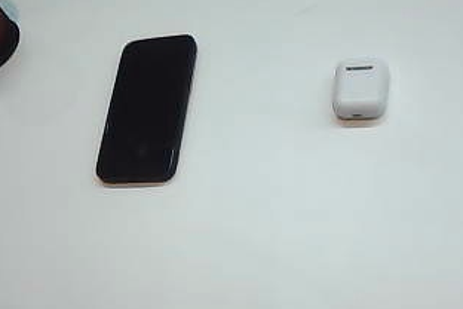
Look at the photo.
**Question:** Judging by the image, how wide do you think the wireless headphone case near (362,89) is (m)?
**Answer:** 0.046 metres

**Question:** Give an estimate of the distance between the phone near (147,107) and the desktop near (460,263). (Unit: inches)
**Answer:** 12.3 inches

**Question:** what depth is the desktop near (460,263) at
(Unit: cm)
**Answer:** 48.8 centimetres

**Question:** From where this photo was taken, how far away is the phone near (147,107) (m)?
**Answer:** 0.653 metres

